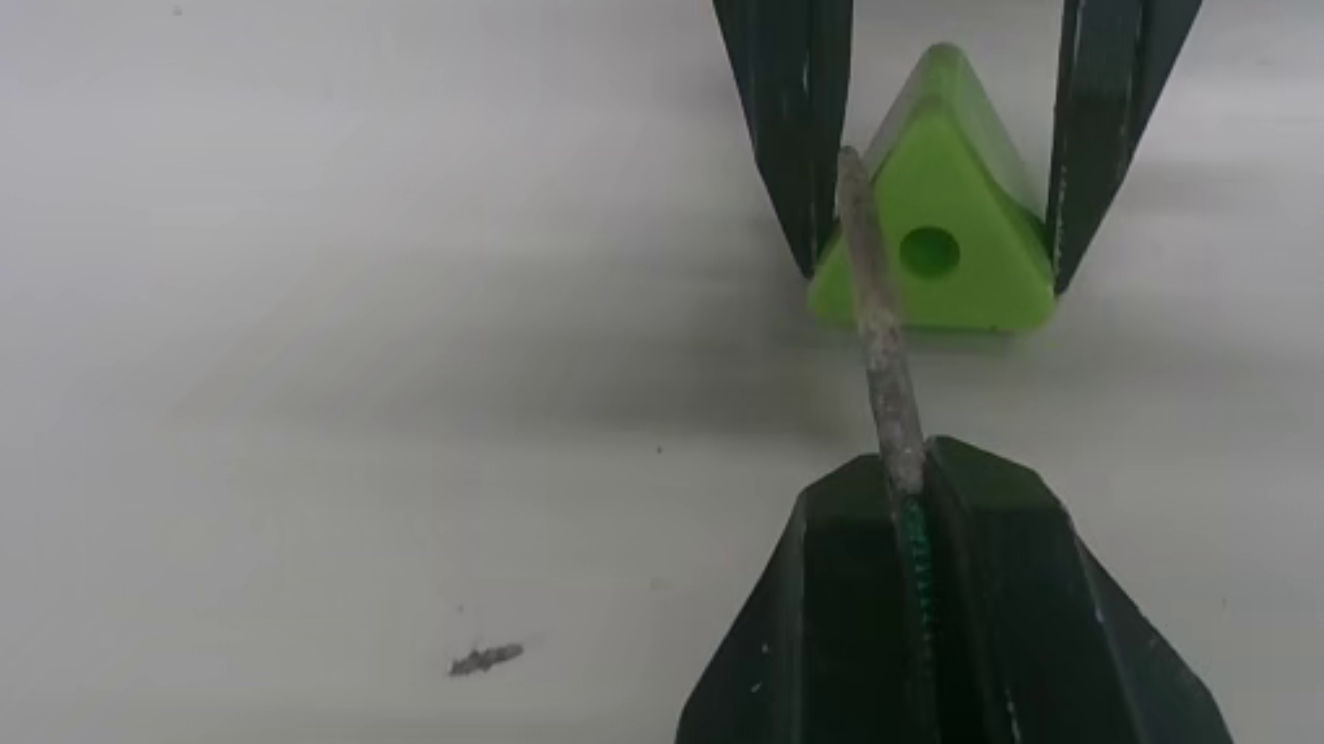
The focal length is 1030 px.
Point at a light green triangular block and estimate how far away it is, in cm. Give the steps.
Position in the image: (968, 261)
Edges: (921, 57), (985, 328)
Size in pixels = √((985 − 921)² + (328 − 57)²) = 278 px
Real size ≈ 3.7 cm
Depth = focal length × real size ÷ size in pixels = 1030 × 3.7 ÷ 278 = 13.7 cm
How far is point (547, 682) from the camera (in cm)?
10.5
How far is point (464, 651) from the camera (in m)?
0.108
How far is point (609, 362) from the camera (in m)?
0.136
